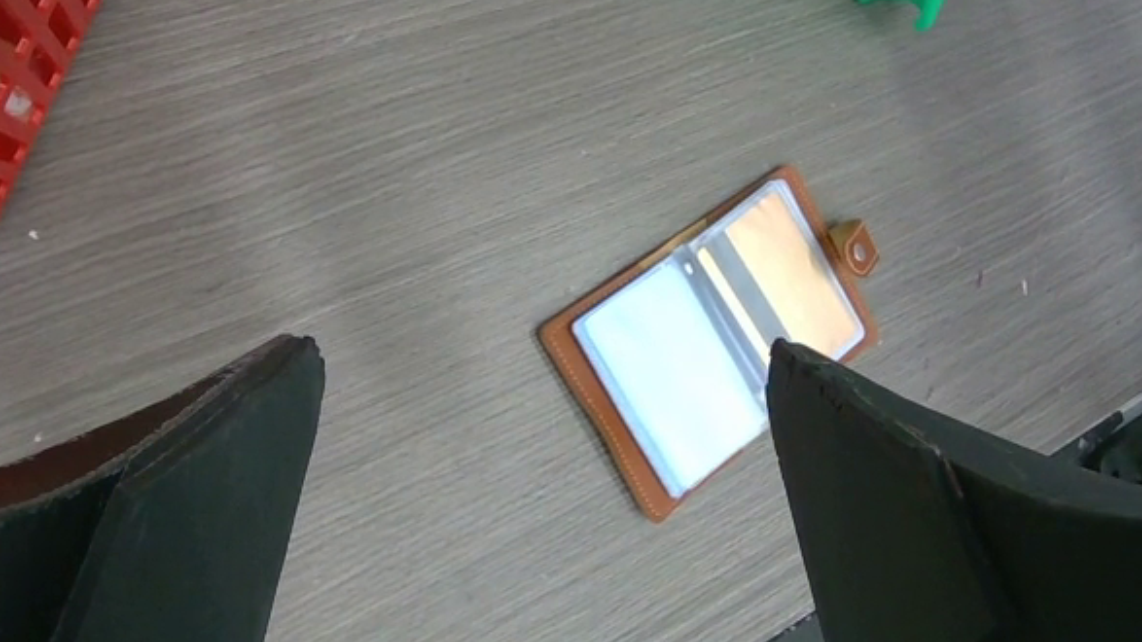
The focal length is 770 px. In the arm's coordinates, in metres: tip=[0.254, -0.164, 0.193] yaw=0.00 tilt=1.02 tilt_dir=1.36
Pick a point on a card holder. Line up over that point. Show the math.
Card holder: pixel (695, 248)
Where the gripper would land: (405, 344)
Error right in the image ~ 0.130 m
Error up in the image ~ 0.044 m
Image right, in the arm's axes = (cos(yaw), sin(yaw)) = (cos(0.00), sin(0.00)) = (1.000, 0.000)
Image up, in the arm's axes = (-sin(yaw), cos(yaw)) = (0.000, 1.000)
Move = error right * image right + error up * image up = 0.130 * (1.000, 0.000) + 0.044 * (0.000, 1.000) = (0.130, 0.044) m
New position = tip + move = (0.254, -0.164) + (0.130, 0.044) = (0.384, -0.120) m
Length of the move = sqrt(0.130**2 + 0.044**2) = 0.137 m
Lined up to begin with (within 0.02 m)? 0.137 >= 0.02, so no
